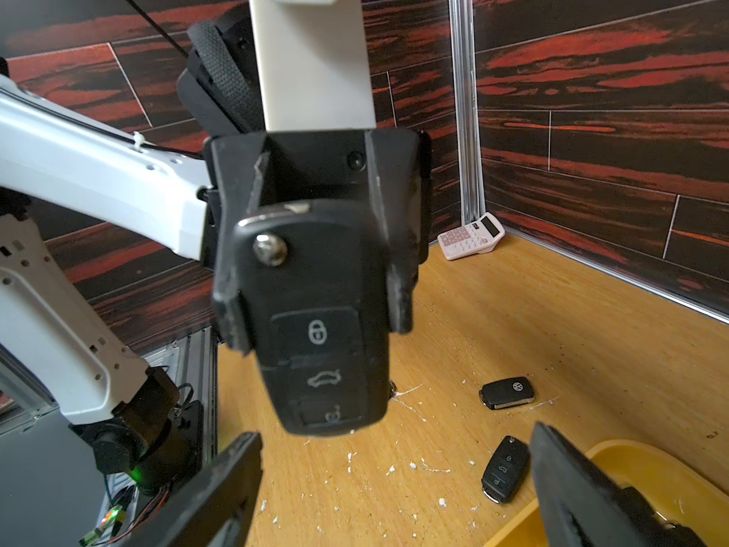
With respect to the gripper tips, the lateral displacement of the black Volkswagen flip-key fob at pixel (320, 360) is 1.8 cm to the left.
